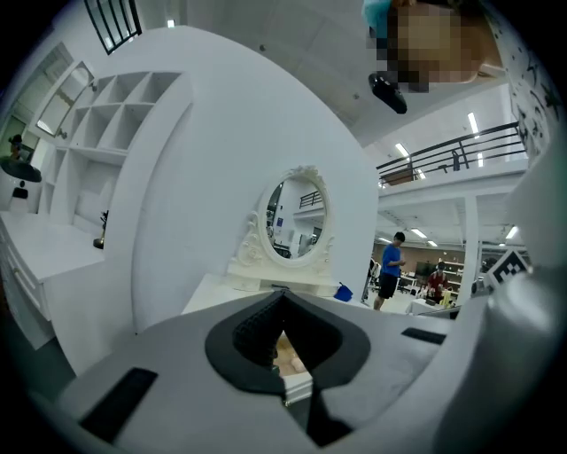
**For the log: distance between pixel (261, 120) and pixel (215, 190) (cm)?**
around 61.7 cm

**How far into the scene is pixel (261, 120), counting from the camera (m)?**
around 0.817 m

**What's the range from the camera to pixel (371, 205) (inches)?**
around 47.0 in

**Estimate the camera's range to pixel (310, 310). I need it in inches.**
around 3.1 in

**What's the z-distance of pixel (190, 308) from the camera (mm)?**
around 367 mm

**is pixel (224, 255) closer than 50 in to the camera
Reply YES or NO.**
YES

